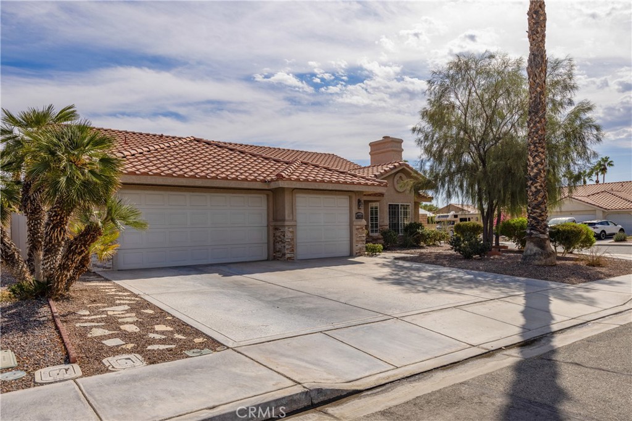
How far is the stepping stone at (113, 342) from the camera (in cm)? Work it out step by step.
Opposite edges: (102, 343), (123, 341)
Real span ≈ 28.5 cm
Span in the image = √((123 - 102)² + (343 - 341)²) = 21 px
Focal length ≈ 470 px
Depth = focal length × real span / span in the image = 470 × 28.5 / 21 = 637.9 cm
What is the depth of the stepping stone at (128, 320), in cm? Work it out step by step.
Opposite edges: (118, 321), (139, 319)
Real span ≈ 32.9 cm
Span in the image = √((139 - 118)² + (321 - 319)²) = 21 px
Depth = focal length × real span / span in the image = 470 × 32.9 / 21 = 736.3 cm
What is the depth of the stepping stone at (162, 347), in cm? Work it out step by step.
Opposite edges: (147, 347), (175, 347)
Real span ≈ 36.3 cm
Span in the image = 175 - 147 = 28 px
Depth = focal length × real span / span in the image = 470 × 36.3 / 28 = 609.3 cm
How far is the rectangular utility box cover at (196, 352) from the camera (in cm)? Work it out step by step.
Opposite edges: (185, 354), (212, 350)
Real span ≈ 34.7 cm
Span in the image = √((212 - 185)² + (354 - 350)²) = 27 px
Depth = focal length × real span / span in the image = 470 × 34.7 / 27 = 604.0 cm
